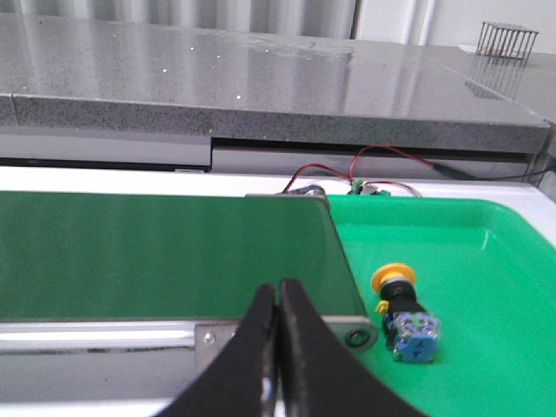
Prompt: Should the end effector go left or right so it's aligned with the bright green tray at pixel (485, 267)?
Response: right

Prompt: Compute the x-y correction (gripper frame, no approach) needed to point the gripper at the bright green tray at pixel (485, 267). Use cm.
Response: 20.9 to the right and 15.0 down

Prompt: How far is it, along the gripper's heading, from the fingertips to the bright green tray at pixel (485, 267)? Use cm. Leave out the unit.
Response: 29.2

